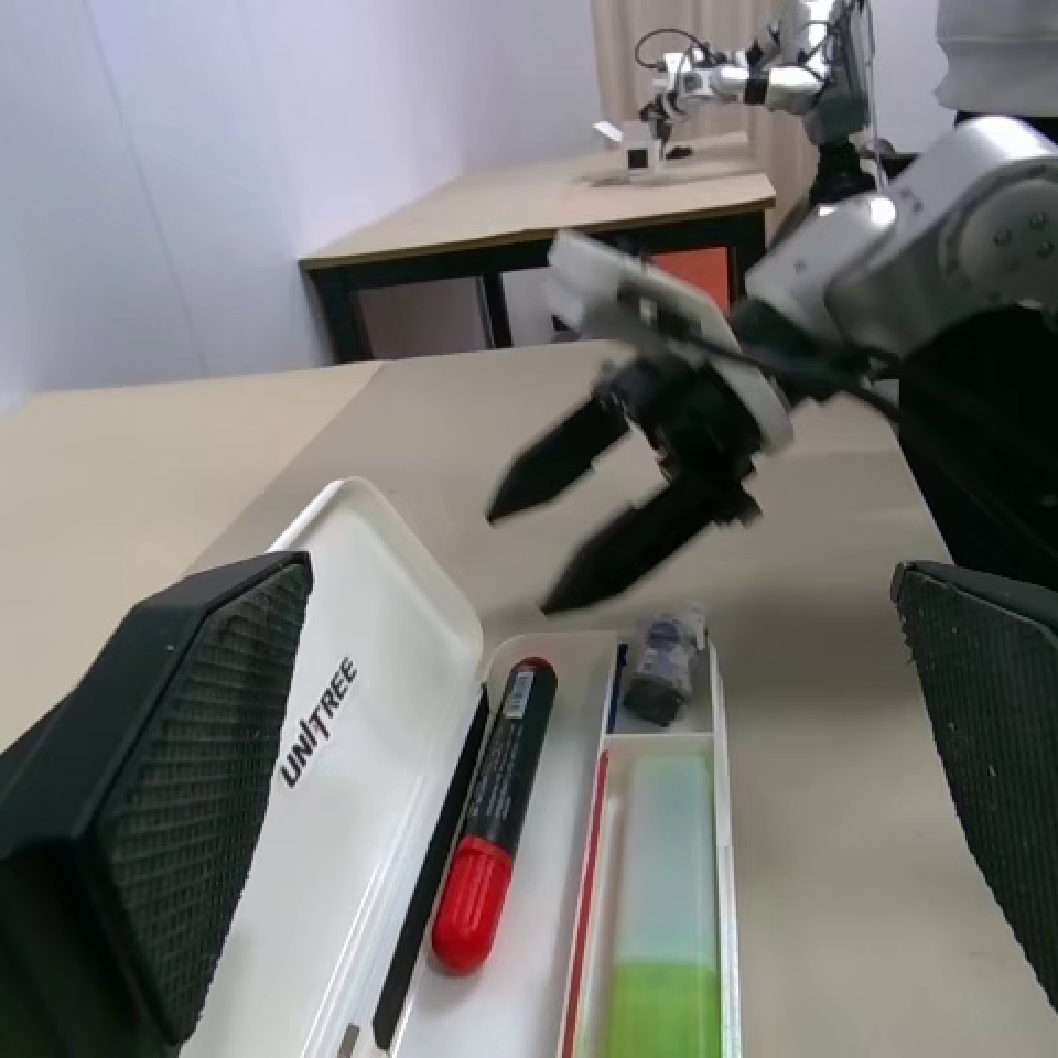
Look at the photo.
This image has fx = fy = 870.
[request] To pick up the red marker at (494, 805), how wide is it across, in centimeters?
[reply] I'd say 1.6 centimeters.
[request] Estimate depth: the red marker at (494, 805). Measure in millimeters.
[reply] Estimated at 255 millimeters.
